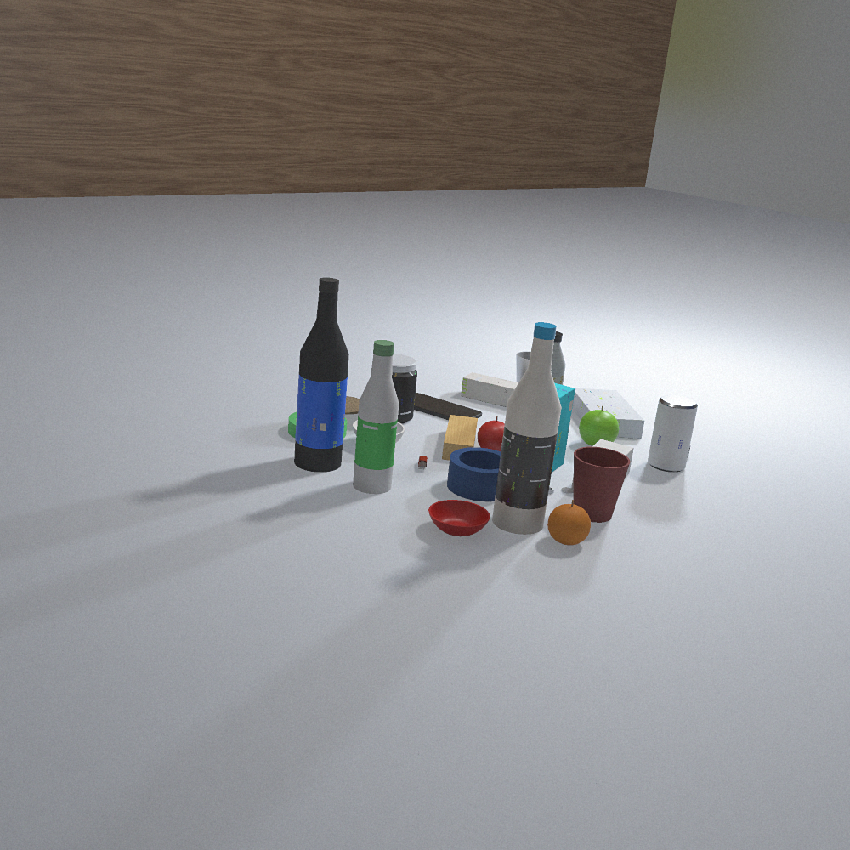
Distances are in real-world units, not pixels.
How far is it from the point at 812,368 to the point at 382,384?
4.753 ft

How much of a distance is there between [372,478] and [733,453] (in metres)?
0.73

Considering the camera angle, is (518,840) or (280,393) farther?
(280,393)

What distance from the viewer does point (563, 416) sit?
1.62 meters

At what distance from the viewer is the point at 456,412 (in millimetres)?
1862

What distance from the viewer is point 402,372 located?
5.769 feet

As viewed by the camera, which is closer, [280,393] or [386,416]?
[386,416]

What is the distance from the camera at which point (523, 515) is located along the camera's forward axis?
4.607 ft

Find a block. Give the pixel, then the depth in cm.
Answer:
(459, 434), 168.7 cm

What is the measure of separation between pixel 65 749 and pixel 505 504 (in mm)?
699

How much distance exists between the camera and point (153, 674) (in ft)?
3.35

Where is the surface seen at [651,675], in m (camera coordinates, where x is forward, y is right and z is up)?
(1.107, 0.255, -0.282)

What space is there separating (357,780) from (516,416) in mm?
604

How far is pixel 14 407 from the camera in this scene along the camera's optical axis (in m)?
1.69

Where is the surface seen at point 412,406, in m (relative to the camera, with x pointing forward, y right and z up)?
(1.801, -0.023, 0.034)

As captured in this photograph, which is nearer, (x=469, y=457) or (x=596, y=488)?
(x=596, y=488)

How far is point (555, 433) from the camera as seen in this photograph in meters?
1.38

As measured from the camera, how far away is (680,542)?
4.722ft

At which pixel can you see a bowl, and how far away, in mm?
(458, 517), 1432 mm
